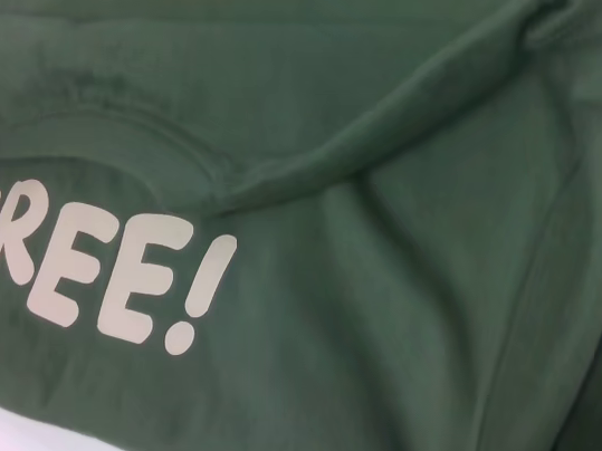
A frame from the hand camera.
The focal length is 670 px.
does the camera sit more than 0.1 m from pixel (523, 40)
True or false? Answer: true
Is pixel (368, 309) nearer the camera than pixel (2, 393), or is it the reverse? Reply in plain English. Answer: Of pixel (368, 309) and pixel (2, 393), nearest the camera position is pixel (368, 309).
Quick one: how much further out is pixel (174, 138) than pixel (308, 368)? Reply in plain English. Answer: Pixel (174, 138) sits deeper in the scene than pixel (308, 368), by 0.06 m.
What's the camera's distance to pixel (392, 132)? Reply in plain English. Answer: The distance between the lens and pixel (392, 132) is 0.25 m.
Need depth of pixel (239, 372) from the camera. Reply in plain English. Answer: From the lens, pixel (239, 372) is about 0.25 m away.
